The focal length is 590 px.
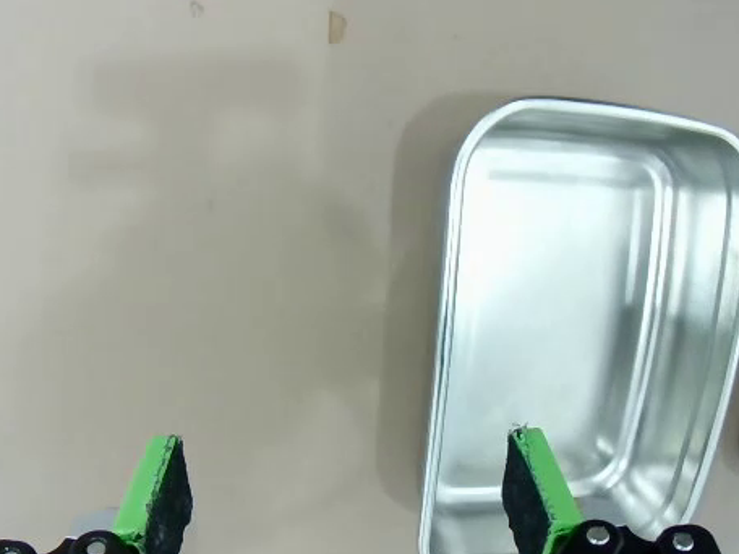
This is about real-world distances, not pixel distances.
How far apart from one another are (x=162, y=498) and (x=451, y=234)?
0.411ft

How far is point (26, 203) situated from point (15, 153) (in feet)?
0.071

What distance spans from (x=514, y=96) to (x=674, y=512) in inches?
7.65

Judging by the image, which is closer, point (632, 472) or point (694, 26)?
point (694, 26)

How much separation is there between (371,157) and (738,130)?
7.05 inches

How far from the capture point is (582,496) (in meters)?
0.266

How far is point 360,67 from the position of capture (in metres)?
0.216

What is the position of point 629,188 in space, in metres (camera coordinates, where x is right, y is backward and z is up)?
(0.114, -0.238, 0.038)

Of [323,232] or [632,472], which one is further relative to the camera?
[632,472]

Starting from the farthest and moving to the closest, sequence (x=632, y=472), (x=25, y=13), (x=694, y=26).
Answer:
(x=632, y=472)
(x=694, y=26)
(x=25, y=13)

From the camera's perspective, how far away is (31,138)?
0.207m

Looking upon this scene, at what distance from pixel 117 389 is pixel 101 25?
0.500 feet

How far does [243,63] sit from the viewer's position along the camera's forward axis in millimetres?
211

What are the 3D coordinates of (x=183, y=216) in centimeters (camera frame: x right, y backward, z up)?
(-7.2, -22.1, 2.4)

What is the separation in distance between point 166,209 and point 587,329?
18.6 cm

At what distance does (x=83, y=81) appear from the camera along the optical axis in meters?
0.204

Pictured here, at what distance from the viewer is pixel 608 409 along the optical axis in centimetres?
26.1

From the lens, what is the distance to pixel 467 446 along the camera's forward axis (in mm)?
256

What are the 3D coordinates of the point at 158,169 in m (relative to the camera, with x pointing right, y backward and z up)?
(-0.082, -0.216, 0.042)

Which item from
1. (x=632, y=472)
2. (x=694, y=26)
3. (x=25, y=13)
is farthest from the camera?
(x=632, y=472)

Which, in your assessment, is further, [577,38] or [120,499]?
[120,499]

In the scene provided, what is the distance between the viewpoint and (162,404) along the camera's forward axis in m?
0.237

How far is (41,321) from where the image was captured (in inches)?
8.79
